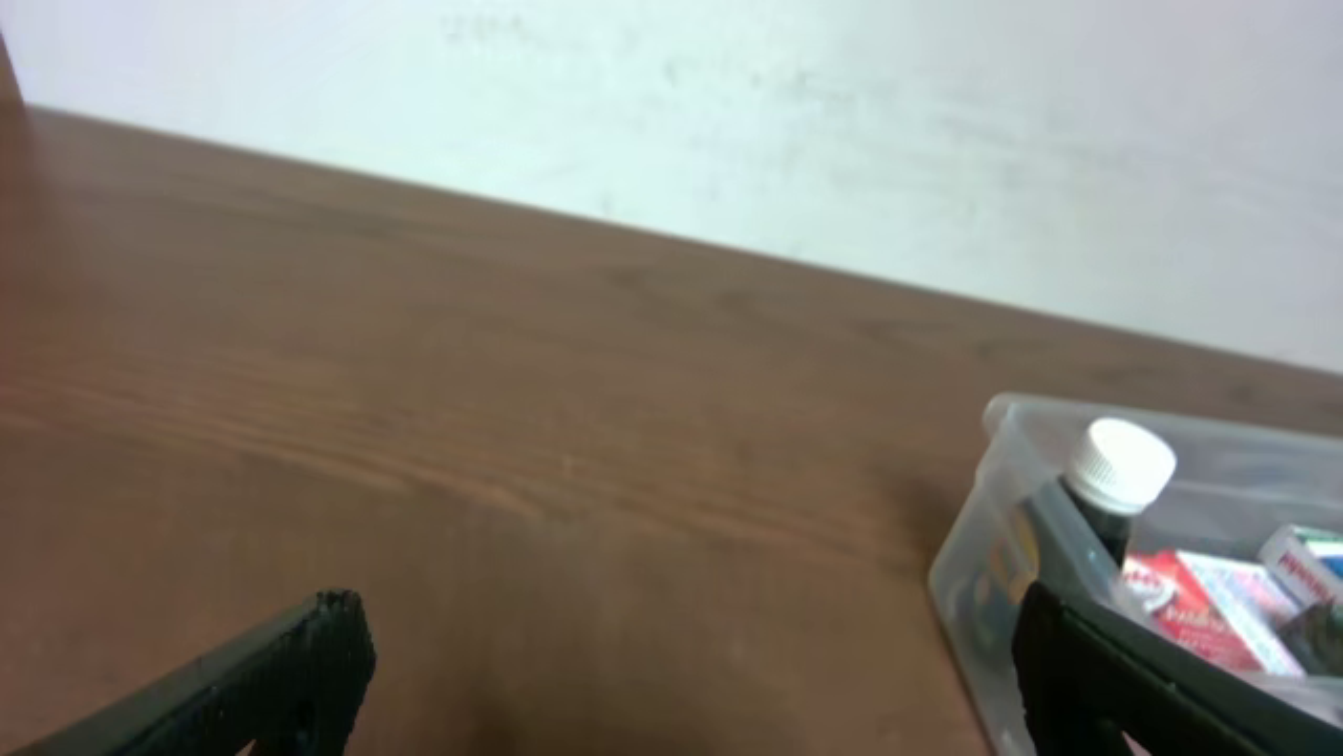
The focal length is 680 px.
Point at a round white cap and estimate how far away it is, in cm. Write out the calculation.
Location: (1121, 469)
Edges: (1097, 504), (1144, 429)
Apparent size = √((1144 - 1097)² + (504 - 429)²) = 89 px
True size ≈ 3.3 cm
Distance from the camera = focal length · true size / apparent size = 680 · 3.3 / 89 = 25.2 cm
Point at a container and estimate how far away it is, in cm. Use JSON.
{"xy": [1255, 481], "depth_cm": 32.3}
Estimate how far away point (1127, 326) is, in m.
0.64
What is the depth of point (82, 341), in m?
0.35
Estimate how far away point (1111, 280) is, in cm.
61.0
